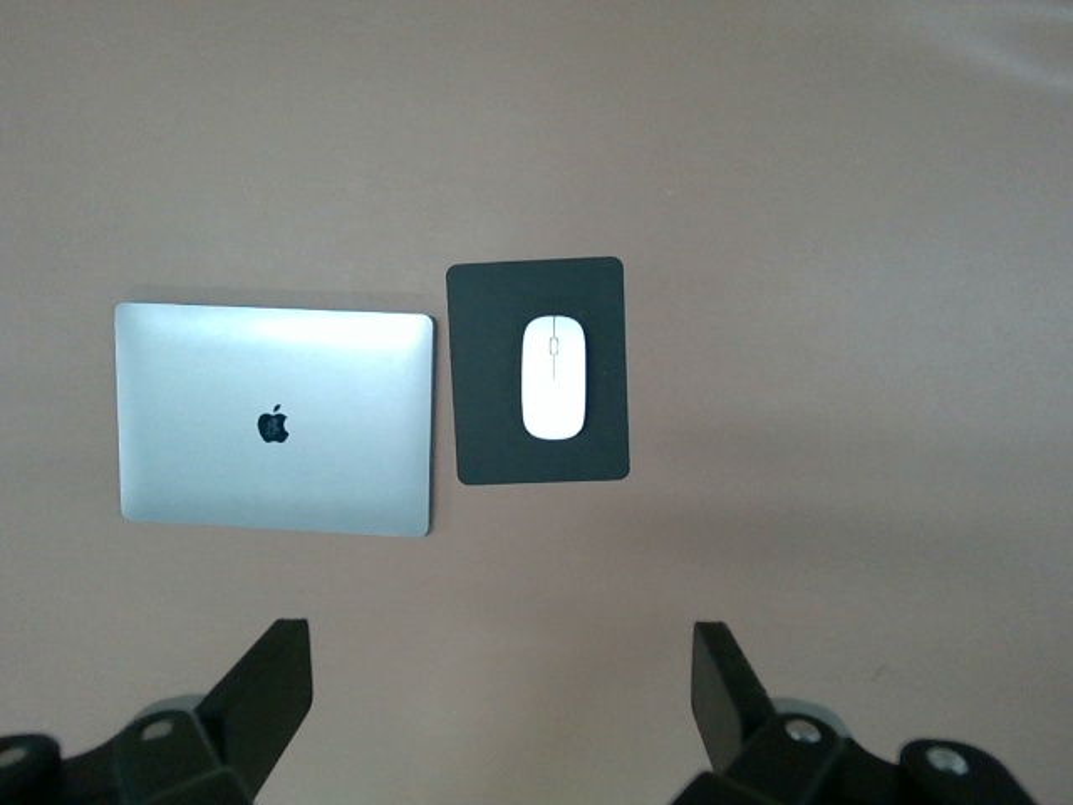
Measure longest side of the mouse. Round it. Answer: 0.11 metres.
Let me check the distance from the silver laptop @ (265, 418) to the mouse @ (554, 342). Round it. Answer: 0.28 metres.
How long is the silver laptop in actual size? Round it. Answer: 0.30 metres.
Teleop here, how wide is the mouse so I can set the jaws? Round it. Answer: 0.06 metres.
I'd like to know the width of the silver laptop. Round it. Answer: 0.21 metres.
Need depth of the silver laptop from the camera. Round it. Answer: 0.62 metres.
